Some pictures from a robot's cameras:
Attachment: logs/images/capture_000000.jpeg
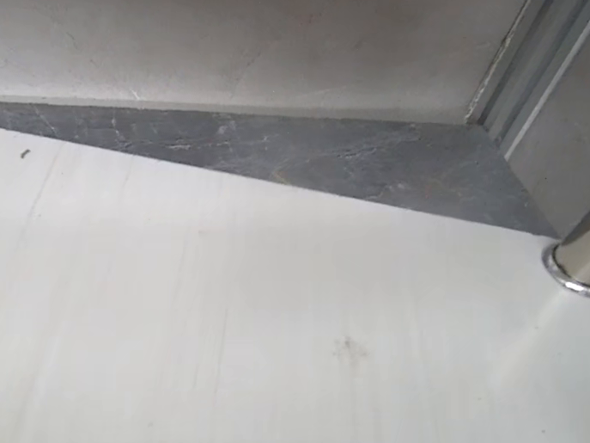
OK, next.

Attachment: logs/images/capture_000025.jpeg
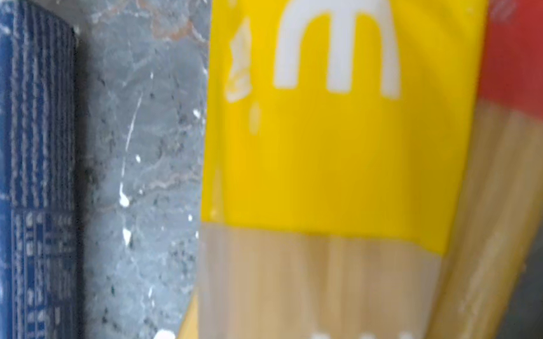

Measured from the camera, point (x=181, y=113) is 15.8 cm away.
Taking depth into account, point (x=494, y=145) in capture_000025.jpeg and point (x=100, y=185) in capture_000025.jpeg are 13.4 cm apart.
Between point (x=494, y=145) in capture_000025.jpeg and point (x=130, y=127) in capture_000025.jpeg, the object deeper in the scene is point (x=130, y=127) in capture_000025.jpeg.
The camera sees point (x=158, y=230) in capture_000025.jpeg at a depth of 15.5 cm.
